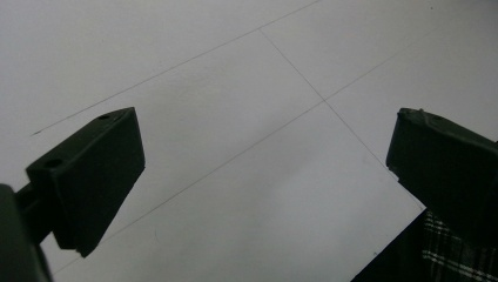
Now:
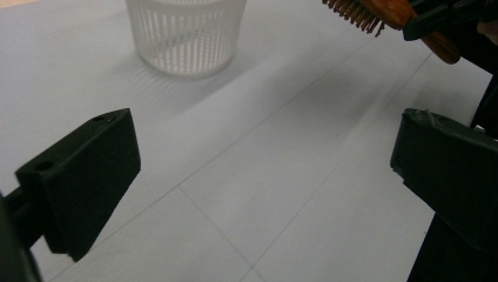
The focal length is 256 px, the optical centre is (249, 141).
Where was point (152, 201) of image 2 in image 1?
[235, 37]
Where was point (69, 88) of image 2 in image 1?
out of view
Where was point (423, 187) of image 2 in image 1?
on the gripper
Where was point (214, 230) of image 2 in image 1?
[291, 67]
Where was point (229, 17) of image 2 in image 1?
out of view
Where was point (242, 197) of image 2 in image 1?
[320, 46]
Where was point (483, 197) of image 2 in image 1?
on the gripper
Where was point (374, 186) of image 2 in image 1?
[469, 59]
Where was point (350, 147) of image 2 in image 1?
[446, 21]
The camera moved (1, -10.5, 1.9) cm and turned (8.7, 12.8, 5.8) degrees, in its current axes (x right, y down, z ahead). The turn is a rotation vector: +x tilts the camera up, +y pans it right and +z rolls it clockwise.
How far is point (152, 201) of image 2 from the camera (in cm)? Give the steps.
In image 1: (235, 37)
Lens distortion: small
Corrected for the turn = (235, 37) rotated by (-8.7, -12.8, -5.8) degrees = (169, 82)
Parallax in y = 82 - 201 = -119 px
Pixels from centre = 82 - 141 = -59 px
Depth = (focal length * move down - pixels from centre * move ahead) / parallax = (256 * (-10.5) - (-59) * 1.9) / (-119) = (-2688 - (-112.1)) / (-119) = -2575.9 / (-119) = 21.6 cm
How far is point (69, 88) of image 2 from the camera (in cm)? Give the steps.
In image 1: out of view, so can't triangulate
Depth by eye: about 25.3 cm
